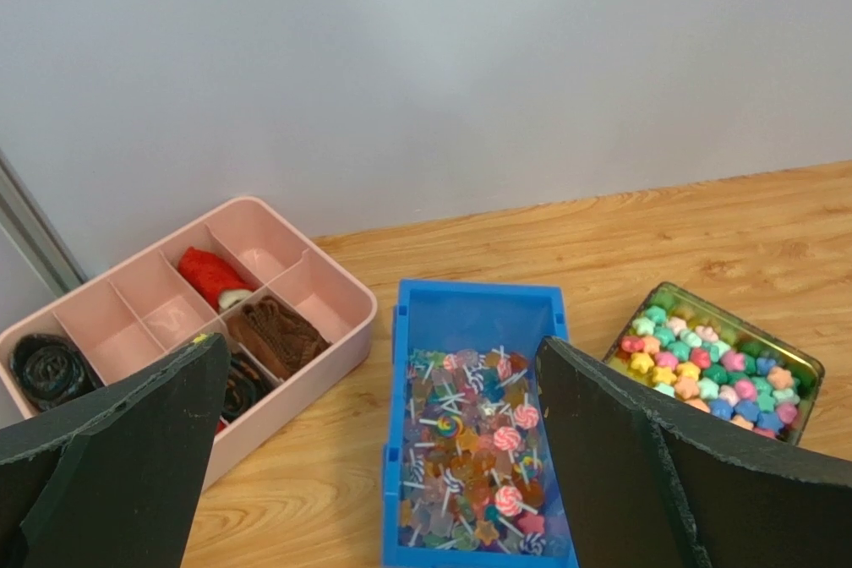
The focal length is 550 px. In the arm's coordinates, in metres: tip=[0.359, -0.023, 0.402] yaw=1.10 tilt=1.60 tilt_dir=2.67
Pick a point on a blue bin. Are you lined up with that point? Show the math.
Blue bin: pixel (453, 314)
Going straight down, the gripper lands: below the image
Offset right in the image ≈ 0.059 m
Offset up in the image ≈ 0.250 m
Image right, in the arm's axes = (cos(yaw), sin(yaw)) = (cos(1.10), sin(1.10)) = (0.454, 0.891)
Image up, in the arm's axes = (-sin(yaw), cos(yaw)) = (-0.891, 0.454)
Move = offset right * image right + offset up * image up = 0.059 * (0.454, 0.891) + 0.250 * (-0.891, 0.454) = (-0.196, 0.166) m
Goal = tip + move = (0.359, -0.023) + (-0.196, 0.166) = (0.163, 0.143) m
Length of the move = sqrt((-0.196)^2 + 0.166^2) = 0.257 m
Lined up (within 0.02 m)? 0.257 >= 0.02, so no
